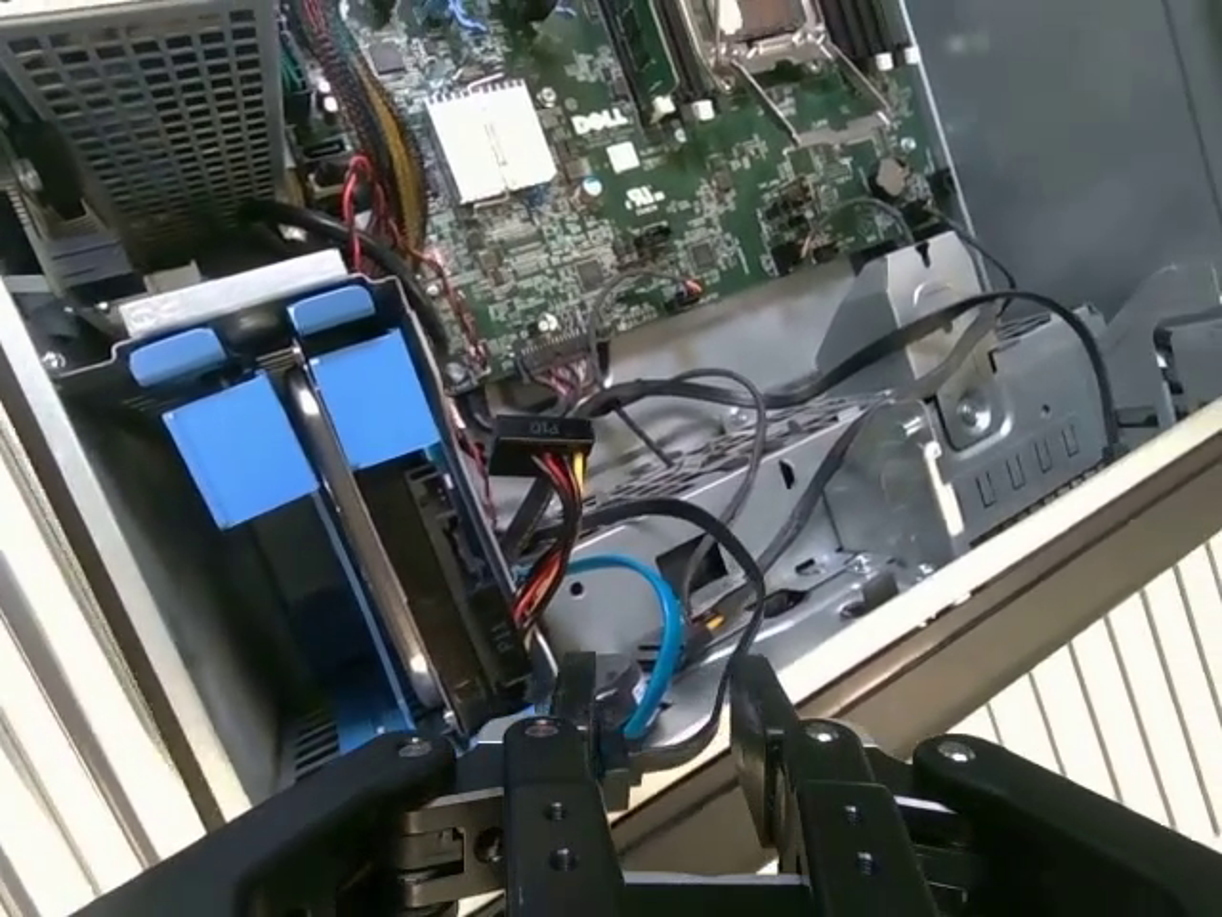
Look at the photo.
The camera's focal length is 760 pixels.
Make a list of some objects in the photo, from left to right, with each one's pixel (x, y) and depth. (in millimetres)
silver heat sink: [170, 113], 183 mm
black cable: [329, 228], 218 mm
black cable: [472, 405], 319 mm
black cable: [516, 537], 199 mm
black power connector: [520, 440], 173 mm
black cable: [604, 297], 330 mm
blue cable: [667, 663], 189 mm
black cable: [732, 511], 263 mm
green motherboard: [745, 195], 368 mm
black cable: [804, 507], 267 mm

